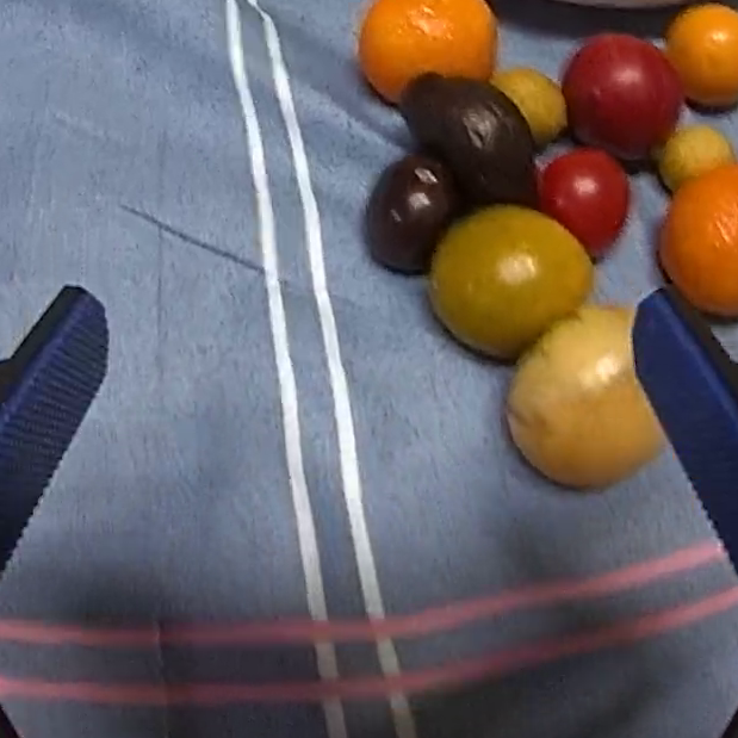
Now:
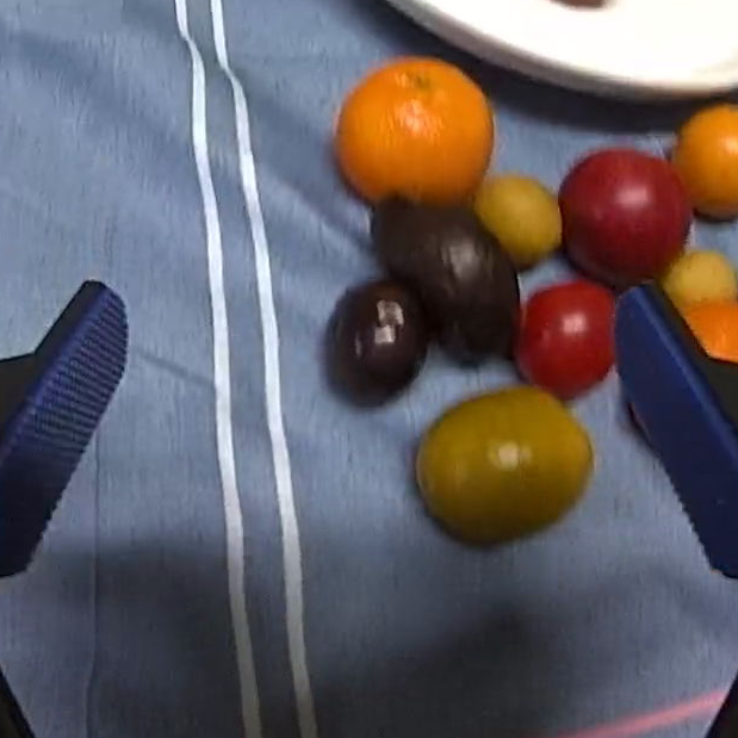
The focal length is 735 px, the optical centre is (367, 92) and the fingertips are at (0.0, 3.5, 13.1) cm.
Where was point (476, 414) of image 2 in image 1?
[489, 226]
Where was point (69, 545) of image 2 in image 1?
[136, 415]
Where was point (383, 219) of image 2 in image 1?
[404, 101]
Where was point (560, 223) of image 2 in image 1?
[564, 106]
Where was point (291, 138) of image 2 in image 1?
[319, 58]
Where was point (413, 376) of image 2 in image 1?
[445, 228]
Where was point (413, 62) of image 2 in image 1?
out of view
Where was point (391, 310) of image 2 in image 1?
[423, 176]
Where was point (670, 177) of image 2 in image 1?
[661, 60]
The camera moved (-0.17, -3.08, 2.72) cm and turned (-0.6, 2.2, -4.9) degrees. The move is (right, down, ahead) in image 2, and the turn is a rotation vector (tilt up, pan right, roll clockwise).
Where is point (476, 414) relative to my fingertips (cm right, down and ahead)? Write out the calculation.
Match in image 1: (489, 226)
Lens distortion: too large to triangulate
Depth by eye ≈ 14.9 cm
Right of the camera ≈ 2.4 cm
Down from the camera ≈ 7.1 cm
From the fingertips = (right, down, depth) − fingertips = (2.4, 7.1, 14.9) − (0.0, 3.5, 13.1) = (2.4, 3.6, 1.8) cm
If I closed now, would that point be between the fingertips? no
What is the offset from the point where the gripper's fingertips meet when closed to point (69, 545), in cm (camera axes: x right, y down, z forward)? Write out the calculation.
Match in image 1: (136, 415)
Lens distortion: too large to triangulate
Depth by eye ≈ 13.4 cm
Right of the camera ≈ -6.8 cm
Down from the camera ≈ 10.3 cm
From the fingertips = (right, down, depth) − fingertips = (-6.8, 10.3, 13.4) − (0.0, 3.5, 13.1) = (-6.8, 6.8, 0.3) cm
If I closed now, would that point be between the fingertips? no
